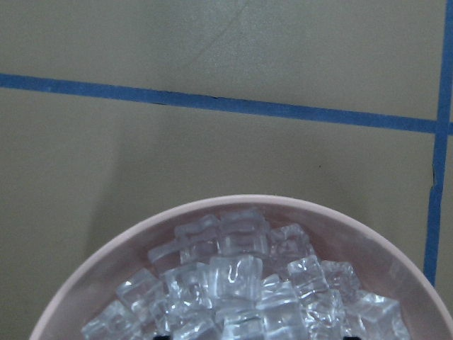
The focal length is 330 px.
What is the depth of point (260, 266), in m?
0.179
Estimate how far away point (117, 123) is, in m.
0.236
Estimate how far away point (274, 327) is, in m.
0.172
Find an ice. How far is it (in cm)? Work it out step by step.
Pixel: (244, 228)
Opposite edges: (220, 232), (266, 233)
Span in pixels = sqrt((266 - 220)^2 + (233 - 232)^2) = 46 px
Actual span ≈ 2.6 cm
Distance = focal length * actual span / span in pixels = 330 * 2.6 / 46 = 18.7 cm
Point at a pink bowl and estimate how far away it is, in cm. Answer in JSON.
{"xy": [340, 239], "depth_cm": 16.9}
